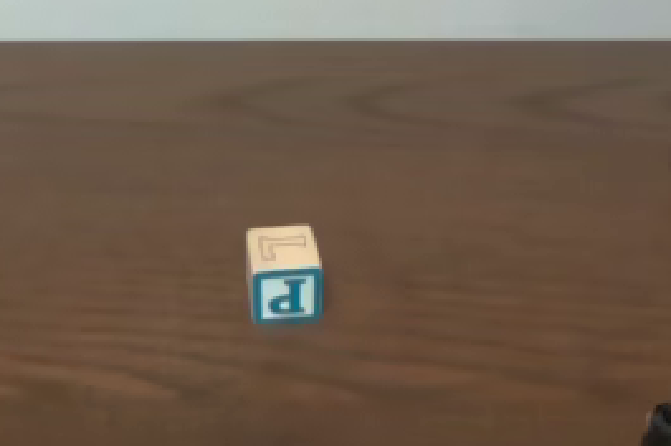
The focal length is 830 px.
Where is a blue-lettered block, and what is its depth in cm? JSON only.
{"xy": [284, 262], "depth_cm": 34.7}
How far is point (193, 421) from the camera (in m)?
0.313
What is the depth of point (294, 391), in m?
0.325
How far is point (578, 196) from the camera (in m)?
0.437
